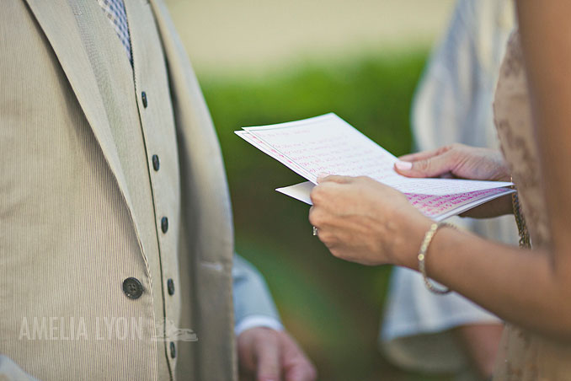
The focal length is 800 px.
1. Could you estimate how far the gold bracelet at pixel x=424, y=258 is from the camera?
57.6 cm from the camera.
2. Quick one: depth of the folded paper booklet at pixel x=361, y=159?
Roughly 70.9 cm.
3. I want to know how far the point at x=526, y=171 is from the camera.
The depth is 58.2 cm.
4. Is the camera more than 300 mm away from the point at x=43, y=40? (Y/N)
Y
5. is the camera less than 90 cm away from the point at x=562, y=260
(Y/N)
Y
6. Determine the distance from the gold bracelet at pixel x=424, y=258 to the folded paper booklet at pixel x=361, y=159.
Around 15.6 cm.
